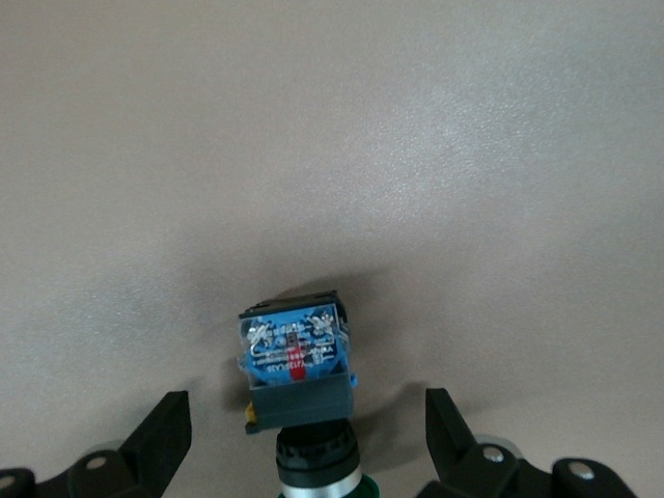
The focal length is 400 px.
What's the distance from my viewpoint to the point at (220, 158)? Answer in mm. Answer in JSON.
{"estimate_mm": 156}
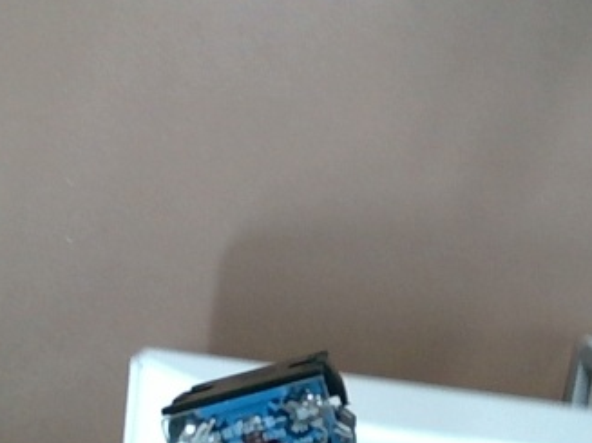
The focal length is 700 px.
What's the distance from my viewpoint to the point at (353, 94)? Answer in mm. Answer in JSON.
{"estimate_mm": 354}
